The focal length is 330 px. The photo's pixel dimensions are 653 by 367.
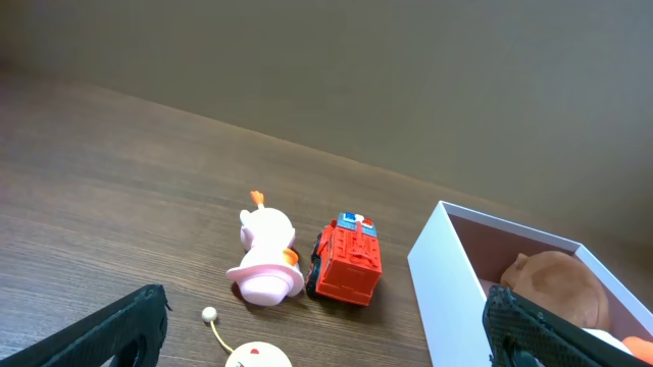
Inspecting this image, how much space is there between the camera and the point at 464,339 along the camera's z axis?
0.261 m

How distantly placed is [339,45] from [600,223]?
25.93 inches

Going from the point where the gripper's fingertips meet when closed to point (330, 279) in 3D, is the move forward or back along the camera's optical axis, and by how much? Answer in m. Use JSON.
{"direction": "forward", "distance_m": 0.195}

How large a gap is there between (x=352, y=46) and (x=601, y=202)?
595 mm

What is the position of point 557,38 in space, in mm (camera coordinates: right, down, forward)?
(362, -230, 515)

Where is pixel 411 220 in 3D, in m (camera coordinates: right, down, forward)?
(0.129, 0.056, 0.509)

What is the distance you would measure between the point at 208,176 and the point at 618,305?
0.486 metres

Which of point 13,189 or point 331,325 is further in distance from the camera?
point 13,189

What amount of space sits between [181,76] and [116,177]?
25.3cm

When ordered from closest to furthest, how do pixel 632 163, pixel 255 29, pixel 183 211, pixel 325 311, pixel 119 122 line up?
pixel 325 311 → pixel 183 211 → pixel 119 122 → pixel 255 29 → pixel 632 163

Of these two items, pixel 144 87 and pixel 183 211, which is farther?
pixel 144 87

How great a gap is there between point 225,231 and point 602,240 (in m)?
0.756

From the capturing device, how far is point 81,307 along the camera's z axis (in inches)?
9.66

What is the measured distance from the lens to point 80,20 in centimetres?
52.5

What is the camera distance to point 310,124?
1.976 feet

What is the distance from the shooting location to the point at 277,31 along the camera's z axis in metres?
0.524

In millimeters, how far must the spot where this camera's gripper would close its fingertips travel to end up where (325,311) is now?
235

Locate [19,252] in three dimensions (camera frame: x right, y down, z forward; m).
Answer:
(-0.251, 0.056, 0.268)

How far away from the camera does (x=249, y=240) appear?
320 millimetres

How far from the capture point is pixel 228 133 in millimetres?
573

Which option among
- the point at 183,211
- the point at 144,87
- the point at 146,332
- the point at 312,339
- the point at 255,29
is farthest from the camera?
the point at 144,87

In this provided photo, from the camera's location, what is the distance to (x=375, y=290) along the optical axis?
1.176 ft

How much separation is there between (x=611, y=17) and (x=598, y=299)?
1.447 feet

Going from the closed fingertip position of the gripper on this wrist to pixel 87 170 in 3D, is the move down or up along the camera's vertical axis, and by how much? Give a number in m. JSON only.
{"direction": "up", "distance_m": 0.049}

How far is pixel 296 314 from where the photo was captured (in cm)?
30.0

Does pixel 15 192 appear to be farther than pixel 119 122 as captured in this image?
No

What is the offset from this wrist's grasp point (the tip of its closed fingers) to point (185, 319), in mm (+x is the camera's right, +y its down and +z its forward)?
(-113, 75, 168)
